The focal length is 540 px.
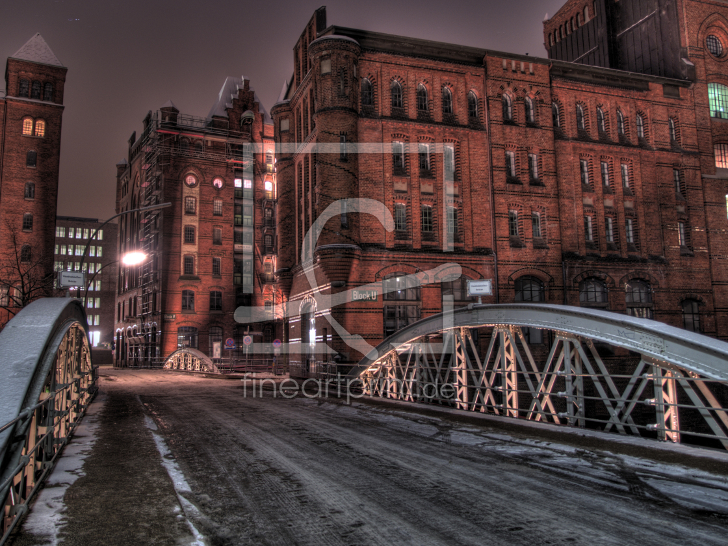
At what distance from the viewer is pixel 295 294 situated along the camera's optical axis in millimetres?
29057

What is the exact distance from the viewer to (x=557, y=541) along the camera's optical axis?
4.66 metres

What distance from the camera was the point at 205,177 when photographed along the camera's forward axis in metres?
47.6

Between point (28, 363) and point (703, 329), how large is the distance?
109ft

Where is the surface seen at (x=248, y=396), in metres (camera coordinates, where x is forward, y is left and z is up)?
(17.22, 3.71, -3.95)

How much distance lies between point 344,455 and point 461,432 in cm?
280

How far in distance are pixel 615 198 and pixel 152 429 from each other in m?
27.4

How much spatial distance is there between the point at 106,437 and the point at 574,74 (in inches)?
1157

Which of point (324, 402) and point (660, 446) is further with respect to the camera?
point (324, 402)

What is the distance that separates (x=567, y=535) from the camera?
4772mm

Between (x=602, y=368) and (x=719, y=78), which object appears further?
(x=719, y=78)

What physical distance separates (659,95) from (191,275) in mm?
36238

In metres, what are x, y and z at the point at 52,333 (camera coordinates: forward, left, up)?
(6.29, 3.69, -0.72)

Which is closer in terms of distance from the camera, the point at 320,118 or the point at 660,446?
the point at 660,446

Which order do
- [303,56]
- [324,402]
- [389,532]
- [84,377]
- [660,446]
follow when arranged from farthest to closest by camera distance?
[303,56], [324,402], [84,377], [660,446], [389,532]

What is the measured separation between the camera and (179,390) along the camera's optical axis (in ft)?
65.2

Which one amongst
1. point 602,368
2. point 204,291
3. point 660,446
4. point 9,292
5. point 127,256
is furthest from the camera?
point 204,291

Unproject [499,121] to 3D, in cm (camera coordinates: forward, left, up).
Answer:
(2774, -689, 770)

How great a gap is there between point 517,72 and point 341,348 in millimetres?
17114

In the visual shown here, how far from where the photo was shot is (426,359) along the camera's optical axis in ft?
49.2

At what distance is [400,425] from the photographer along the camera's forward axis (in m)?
11.0

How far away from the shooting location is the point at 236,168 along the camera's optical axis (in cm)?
4879

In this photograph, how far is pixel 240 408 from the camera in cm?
1388
